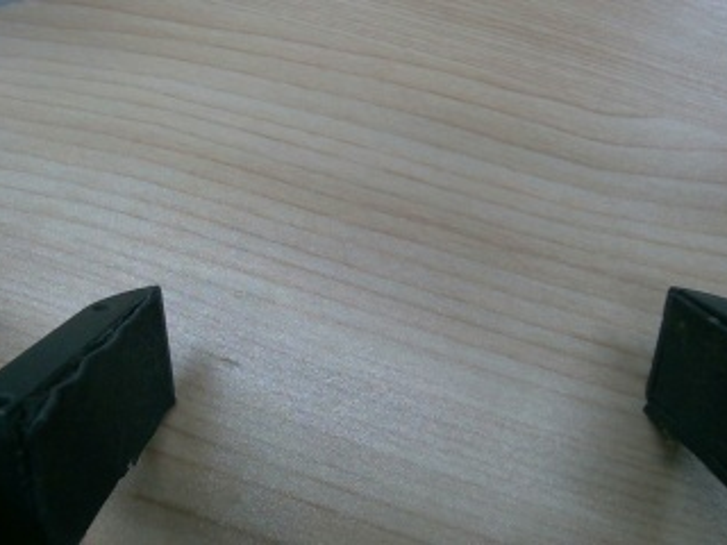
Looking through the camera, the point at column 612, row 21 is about 14.4 cm away.
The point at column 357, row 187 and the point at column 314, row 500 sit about 6.8 cm from each other.
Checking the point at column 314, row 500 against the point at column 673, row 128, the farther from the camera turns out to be the point at column 673, row 128.
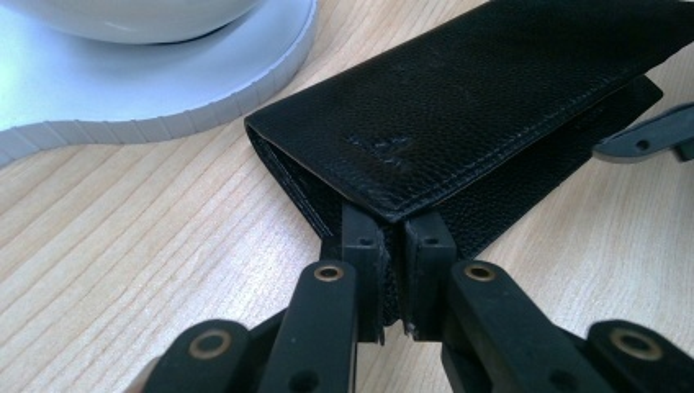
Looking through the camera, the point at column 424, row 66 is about 13.1 cm away.
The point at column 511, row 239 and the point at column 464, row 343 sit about 9.3 cm from each other.
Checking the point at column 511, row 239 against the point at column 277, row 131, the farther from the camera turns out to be the point at column 511, row 239.
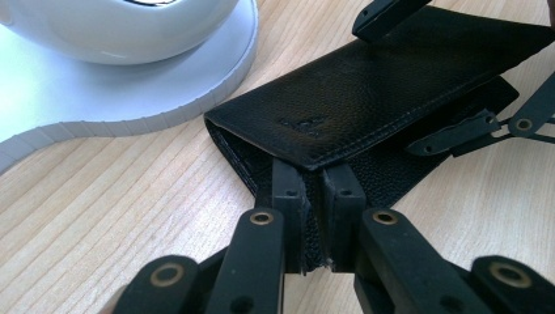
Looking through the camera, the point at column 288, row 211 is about 7.3 cm away.
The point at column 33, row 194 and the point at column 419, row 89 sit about 18.4 cm from each other.
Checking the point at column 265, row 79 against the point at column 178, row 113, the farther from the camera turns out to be the point at column 265, row 79.
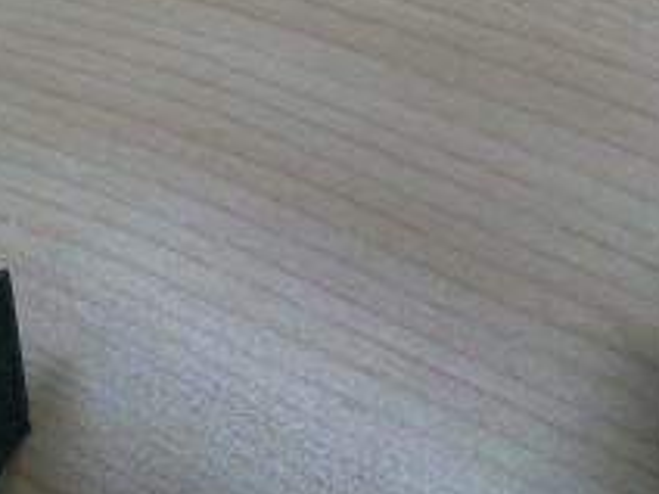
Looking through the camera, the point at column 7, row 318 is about 7.7 cm away.
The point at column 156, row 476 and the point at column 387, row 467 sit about 3.1 cm from each other.
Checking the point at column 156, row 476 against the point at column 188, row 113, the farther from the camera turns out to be the point at column 188, row 113.
